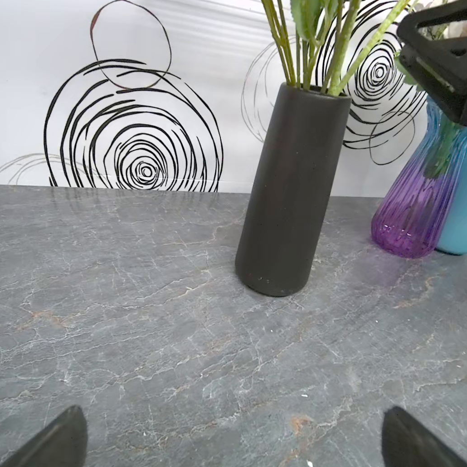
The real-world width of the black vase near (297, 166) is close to 7.9 cm.
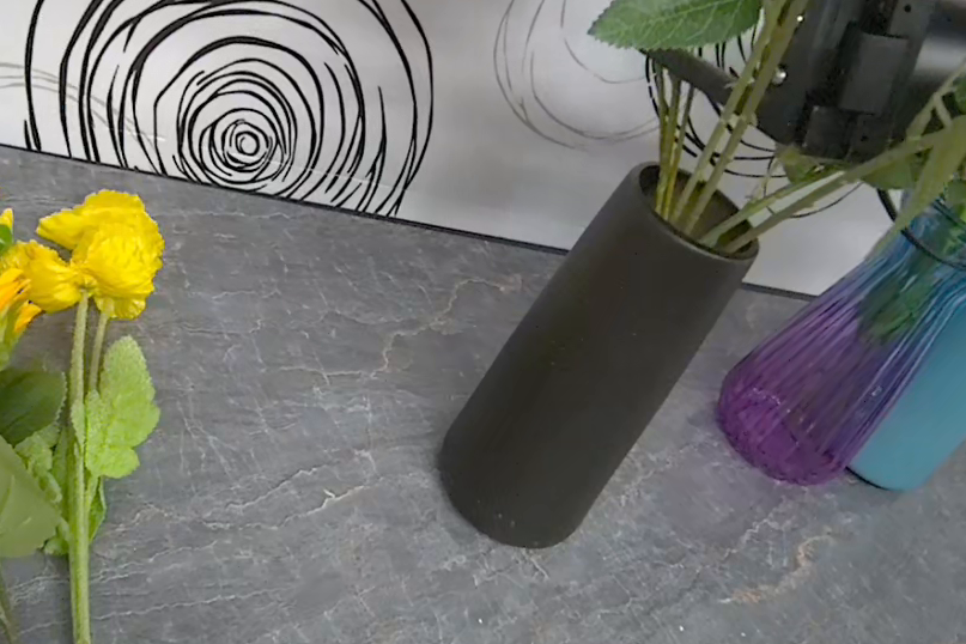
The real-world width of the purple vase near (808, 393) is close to 8.4 cm.
